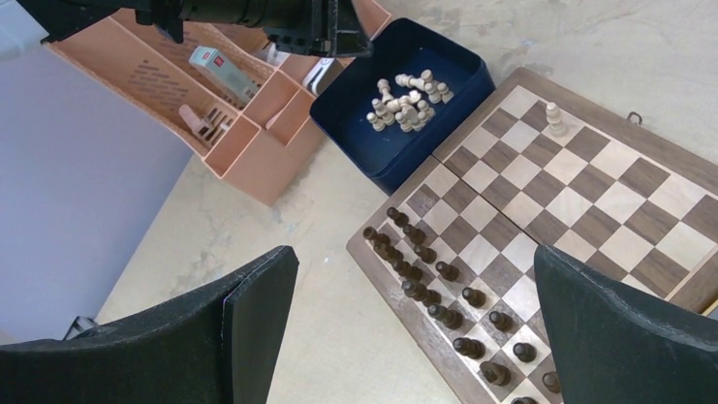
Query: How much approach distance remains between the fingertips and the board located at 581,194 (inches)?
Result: I'd say 6.6 in.
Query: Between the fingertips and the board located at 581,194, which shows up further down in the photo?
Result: In the photo, the fingertips appear further down.
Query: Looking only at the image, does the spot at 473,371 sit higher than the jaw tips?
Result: No.
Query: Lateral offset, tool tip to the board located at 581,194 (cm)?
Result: Something like 15.0 cm right.
